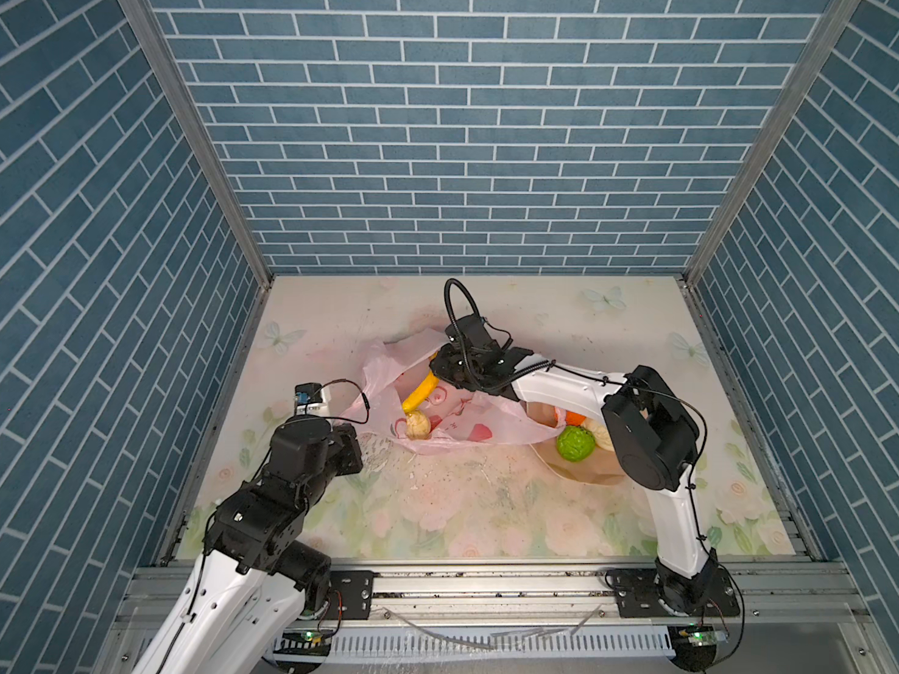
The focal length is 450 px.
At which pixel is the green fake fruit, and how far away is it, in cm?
(575, 444), 86.1 cm
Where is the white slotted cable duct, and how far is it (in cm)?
(528, 643), 71.4 cm
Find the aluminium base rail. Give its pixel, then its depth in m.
(585, 596), 0.765 m
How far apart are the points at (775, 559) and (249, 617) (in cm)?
87.3
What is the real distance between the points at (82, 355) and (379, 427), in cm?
46.2
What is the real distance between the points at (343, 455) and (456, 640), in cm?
36.0
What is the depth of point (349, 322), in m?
1.136
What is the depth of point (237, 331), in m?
1.144
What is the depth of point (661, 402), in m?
0.557
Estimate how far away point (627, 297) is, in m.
1.217
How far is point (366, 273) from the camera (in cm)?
128.2
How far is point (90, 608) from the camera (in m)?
0.678
